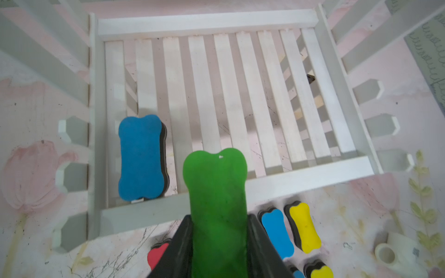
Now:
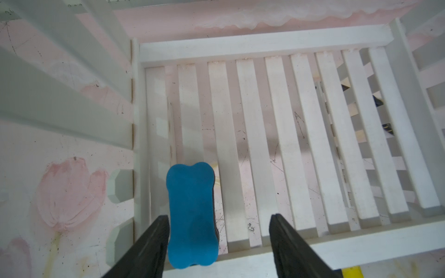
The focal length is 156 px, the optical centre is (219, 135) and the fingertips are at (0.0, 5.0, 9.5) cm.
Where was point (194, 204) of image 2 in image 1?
[143, 147]
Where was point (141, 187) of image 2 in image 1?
[96, 138]
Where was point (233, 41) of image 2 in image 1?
[183, 19]
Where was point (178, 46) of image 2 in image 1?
[133, 22]
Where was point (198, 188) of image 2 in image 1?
[147, 135]
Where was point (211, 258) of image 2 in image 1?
[156, 191]
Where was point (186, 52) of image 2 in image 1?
[141, 27]
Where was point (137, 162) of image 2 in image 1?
[92, 116]
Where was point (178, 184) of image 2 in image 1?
[129, 132]
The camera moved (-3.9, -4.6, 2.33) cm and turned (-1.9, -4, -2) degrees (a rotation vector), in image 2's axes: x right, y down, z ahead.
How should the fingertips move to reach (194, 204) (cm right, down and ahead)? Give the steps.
In image 1: (143, 147)
Lens distortion: small
Without the rotation = (143, 147) rotated by (1.9, 4, 2) degrees = (156, 139)
Shift in y = 139 − 204 = -65 px
Pixels from centre = 139 − 135 = 4 px
Depth = (focal length × move down − pixels from centre × move ahead) ÷ shift = (156 × (-4.6) − 4 × 2.33) ÷ (-65) = (-717.6 − 9.32) ÷ (-65) = -726.92 ÷ (-65) = 11.2 cm
Right of the camera ≈ -1.8 cm
Down from the camera ≈ 4.6 cm
From the fingertips = (right, down, depth) − fingertips = (-1.8, 4.6, 11.2) − (0.0, 5.0, 9.5) = (-1.8, -0.4, 1.7) cm
Would closing now pinch that exact spot? no
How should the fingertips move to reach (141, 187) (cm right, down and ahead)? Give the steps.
In image 1: (96, 138)
Lens distortion: small
Without the rotation = (96, 138) rotated by (1.9, 4, 2) degrees = (113, 129)
Shift in y = 129 − 187 = -58 px
Pixels from centre = 129 − 135 = -6 px
Depth = (focal length × move down − pixels from centre × move ahead) ÷ shift = (156 × (-4.6) − (-6) × 2.33) ÷ (-58) = (-717.6 − (-13.98)) ÷ (-58) = -703.62 ÷ (-58) = 12.1 cm
Right of the camera ≈ -6.1 cm
Down from the camera ≈ 3.8 cm
From the fingertips = (right, down, depth) − fingertips = (-6.1, 3.8, 12.1) − (0.0, 5.0, 9.5) = (-6.1, -1.2, 2.6) cm
Would closing now pinch that exact spot? no
